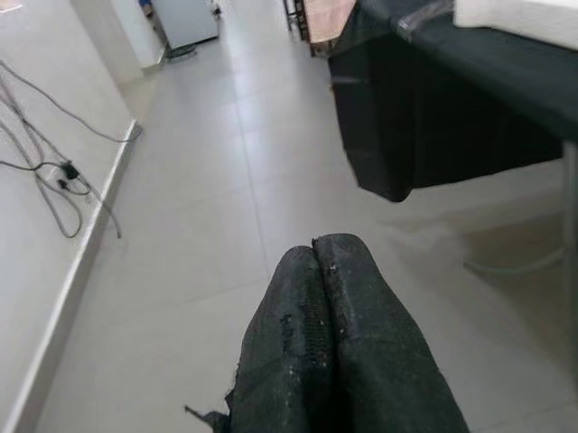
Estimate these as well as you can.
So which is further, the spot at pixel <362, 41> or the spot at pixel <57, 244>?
The spot at pixel <57, 244>
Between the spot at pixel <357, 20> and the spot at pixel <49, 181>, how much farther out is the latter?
~0.566 m
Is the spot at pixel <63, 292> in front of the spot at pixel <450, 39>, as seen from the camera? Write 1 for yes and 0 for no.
0
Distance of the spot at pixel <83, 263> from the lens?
~1.271 m
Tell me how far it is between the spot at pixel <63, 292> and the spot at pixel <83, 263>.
~0.141 m
